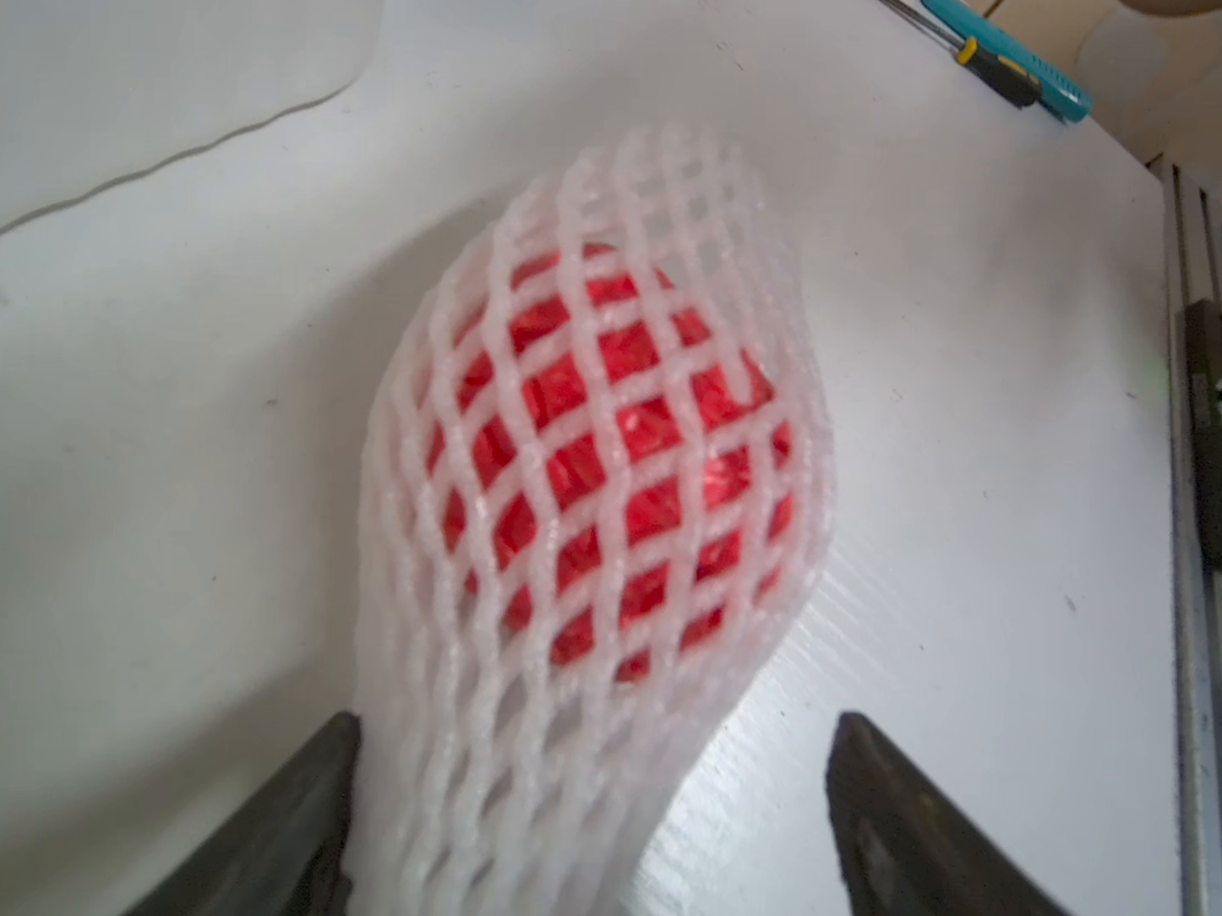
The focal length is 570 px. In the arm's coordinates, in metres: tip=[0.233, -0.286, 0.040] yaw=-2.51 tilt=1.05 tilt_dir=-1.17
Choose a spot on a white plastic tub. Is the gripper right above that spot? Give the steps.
White plastic tub: at (14, 57)
Where the gripper would land: (552, 747)
Offset right in the image ≈ -0.111 m
Offset up in the image ≈ 0.092 m
Image right, in the arm's axes = (cos(yaw), sin(yaw)) = (cos(-2.51), sin(-2.51)) = (-0.807, -0.590)
Image up, in the arm's axes = (-sin(yaw), cos(yaw)) = (0.590, -0.807)
Move = offset right × image right + offset up × image up = -0.111 × (-0.807, -0.590) + 0.092 × (0.590, -0.807) = (0.144, -0.009) m
New position = tip + move = (0.233, -0.286) + (0.144, -0.009) = (0.377, -0.295) m
Length of the move = √(0.144² + (-0.009)²) = 0.144 m
Lined up (within 0.02 m)? 0.144 ≥ 0.02, so no
